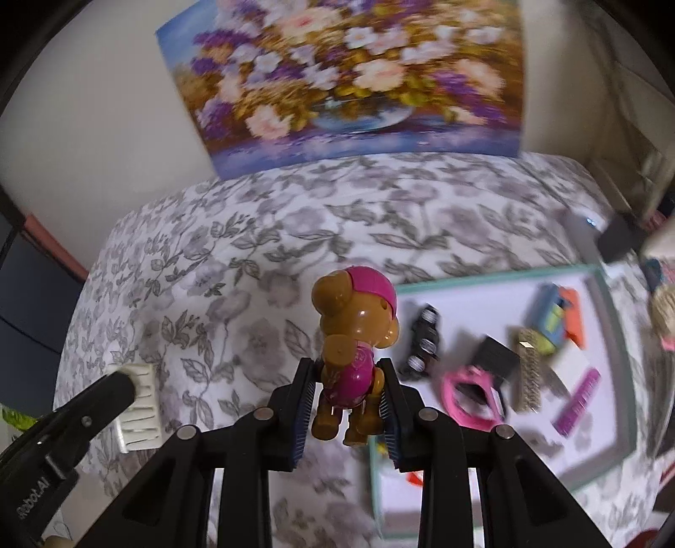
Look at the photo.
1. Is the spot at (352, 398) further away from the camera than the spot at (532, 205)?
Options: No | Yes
No
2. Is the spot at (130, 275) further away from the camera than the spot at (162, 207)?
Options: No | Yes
No
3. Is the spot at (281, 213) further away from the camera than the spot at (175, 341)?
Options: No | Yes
Yes
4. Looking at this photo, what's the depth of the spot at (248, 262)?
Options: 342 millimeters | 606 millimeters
342 millimeters
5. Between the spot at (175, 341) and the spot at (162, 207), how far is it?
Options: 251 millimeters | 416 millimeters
416 millimeters
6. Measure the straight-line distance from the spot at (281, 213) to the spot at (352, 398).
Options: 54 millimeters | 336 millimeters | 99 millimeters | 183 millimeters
336 millimeters
